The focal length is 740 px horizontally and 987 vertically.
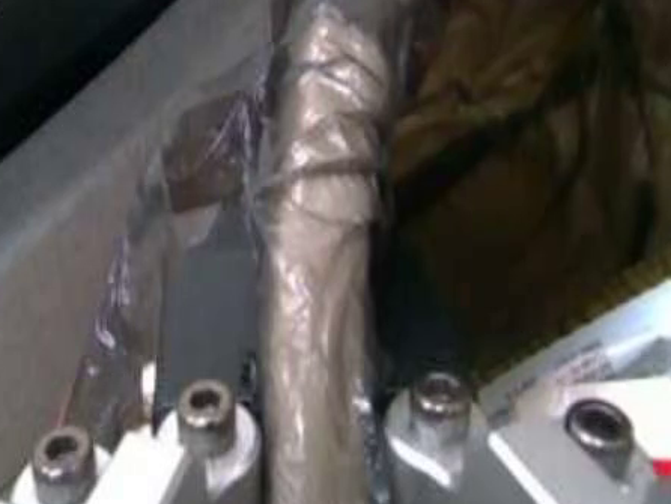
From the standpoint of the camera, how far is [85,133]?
43.8 cm

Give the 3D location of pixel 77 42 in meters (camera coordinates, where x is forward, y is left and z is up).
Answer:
(0.438, 0.161, 0.098)

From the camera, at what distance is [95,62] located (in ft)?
1.519

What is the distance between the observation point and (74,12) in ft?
1.372

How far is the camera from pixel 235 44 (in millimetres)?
475

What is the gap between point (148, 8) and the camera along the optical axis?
0.475 metres

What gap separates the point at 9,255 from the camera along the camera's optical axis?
407mm

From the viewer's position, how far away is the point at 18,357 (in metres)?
0.442

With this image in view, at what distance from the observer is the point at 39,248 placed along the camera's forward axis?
0.417 meters

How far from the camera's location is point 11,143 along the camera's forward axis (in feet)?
1.432
